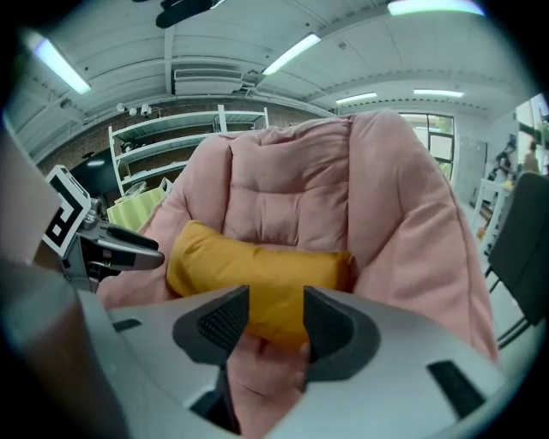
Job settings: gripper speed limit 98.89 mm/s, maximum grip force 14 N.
Input: Say whether the point at pixel (x=256, y=279) is located less than 43 cm from the camera that shot this.
Output: yes
Input: farther from camera: point (x=388, y=234) or point (x=198, y=141)? Tell me briefly.
Output: It would be point (x=198, y=141).
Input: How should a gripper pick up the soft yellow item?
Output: Pinch the fabric gently and lift slowly.
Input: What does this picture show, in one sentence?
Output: A wide-angle gripper camera view of a yellow cushion resting on a pink padded seat in a bright indoor room.
Input: Judge whether point (x=257, y=102) lies more than 190 cm away from the camera.
Output: yes
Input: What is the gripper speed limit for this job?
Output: 98.89 mm/s
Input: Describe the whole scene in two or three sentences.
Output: A padded pink chair with a soft mustard-yellow cushion on it fills the middle of the view, with dark gripper fingers in the foreground. Behind it is a room with metal shelving, a white ceiling with strip lights, and windows. A dark chair stands off to the right.
